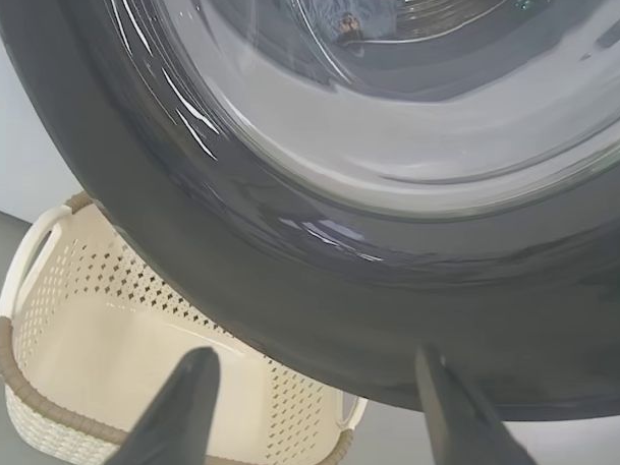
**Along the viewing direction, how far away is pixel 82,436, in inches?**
Its depth is about 12.6 in.

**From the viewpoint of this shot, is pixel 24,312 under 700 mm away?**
yep

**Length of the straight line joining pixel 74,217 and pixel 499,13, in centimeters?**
Roughly 37.1 cm.

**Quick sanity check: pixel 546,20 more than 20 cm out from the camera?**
yep

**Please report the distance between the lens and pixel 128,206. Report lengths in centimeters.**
Its depth is about 31.7 cm.

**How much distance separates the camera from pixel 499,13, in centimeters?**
It's about 39.1 cm away.

